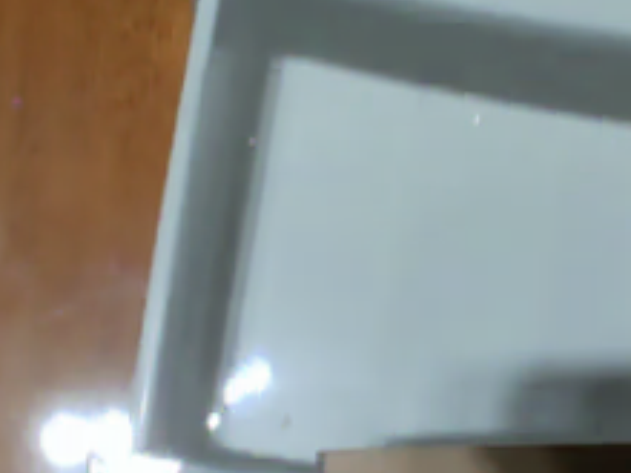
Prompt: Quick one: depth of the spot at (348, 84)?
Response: About 37.4 centimeters.

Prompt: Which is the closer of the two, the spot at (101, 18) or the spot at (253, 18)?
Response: The spot at (253, 18).

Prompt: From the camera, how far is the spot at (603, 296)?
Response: About 36.8 centimeters.

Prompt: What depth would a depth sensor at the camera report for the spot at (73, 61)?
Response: About 48.0 centimeters.

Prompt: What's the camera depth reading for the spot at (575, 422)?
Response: About 36.4 centimeters.

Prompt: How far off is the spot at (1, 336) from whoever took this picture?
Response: About 46.3 centimeters.

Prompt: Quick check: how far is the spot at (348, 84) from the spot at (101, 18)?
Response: About 14.6 centimeters.

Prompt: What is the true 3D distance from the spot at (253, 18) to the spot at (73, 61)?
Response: About 15.4 centimeters.

